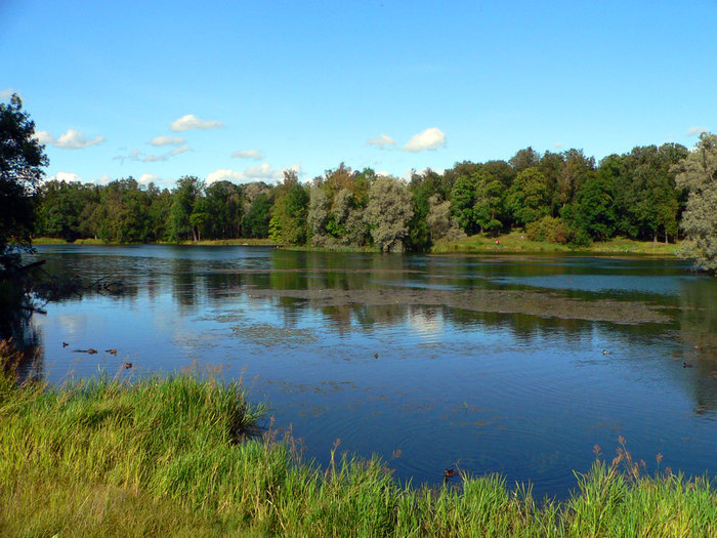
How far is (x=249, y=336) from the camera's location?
21047 millimetres

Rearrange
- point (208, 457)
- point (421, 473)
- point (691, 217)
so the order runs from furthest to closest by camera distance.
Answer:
point (691, 217) > point (421, 473) > point (208, 457)

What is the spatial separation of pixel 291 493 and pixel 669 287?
38.2 metres

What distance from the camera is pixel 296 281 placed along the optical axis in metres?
44.0

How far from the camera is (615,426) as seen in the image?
11.8 metres

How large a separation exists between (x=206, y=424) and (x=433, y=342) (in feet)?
38.5

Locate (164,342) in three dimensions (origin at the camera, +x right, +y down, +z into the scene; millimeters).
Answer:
(-6382, 2425, 19875)

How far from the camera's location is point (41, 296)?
107 ft

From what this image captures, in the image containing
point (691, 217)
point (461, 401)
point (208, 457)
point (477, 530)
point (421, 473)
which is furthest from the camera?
point (691, 217)

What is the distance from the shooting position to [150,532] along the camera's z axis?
604 cm

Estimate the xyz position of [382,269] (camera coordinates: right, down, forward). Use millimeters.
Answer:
(2305, 0, 57875)

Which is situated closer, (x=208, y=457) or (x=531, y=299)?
(x=208, y=457)

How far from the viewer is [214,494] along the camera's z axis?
716cm

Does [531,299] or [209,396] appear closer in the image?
[209,396]

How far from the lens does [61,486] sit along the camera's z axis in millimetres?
6875

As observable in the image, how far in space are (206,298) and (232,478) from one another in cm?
2607

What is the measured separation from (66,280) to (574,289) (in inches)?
1280

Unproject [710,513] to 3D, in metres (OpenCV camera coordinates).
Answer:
(3.77, 2.63, 6.48)

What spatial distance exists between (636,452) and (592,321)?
1564 centimetres

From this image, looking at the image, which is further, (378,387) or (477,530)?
(378,387)

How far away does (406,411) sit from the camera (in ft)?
41.5

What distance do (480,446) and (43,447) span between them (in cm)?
690

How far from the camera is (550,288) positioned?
3834 centimetres
